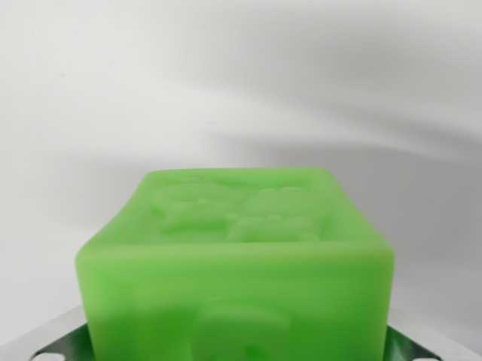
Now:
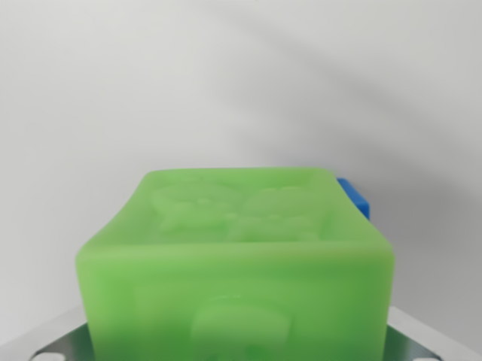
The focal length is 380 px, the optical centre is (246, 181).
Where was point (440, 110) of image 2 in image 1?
out of view
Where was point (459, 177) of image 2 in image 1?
out of view
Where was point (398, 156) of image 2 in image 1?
out of view
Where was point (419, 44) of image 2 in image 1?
out of view
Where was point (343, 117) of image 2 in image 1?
out of view
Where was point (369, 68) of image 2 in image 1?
out of view
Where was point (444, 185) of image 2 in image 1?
out of view
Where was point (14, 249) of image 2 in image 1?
out of view
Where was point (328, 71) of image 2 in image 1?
out of view
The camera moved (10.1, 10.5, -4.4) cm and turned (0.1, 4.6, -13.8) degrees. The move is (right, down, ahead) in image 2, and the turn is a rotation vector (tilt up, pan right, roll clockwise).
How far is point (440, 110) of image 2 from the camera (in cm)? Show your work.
In image 1: out of view, so can't triangulate
Estimated depth ≈ 24.9 cm
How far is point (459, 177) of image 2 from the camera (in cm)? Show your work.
In image 1: out of view, so can't triangulate
Estimated depth ≈ 26.1 cm
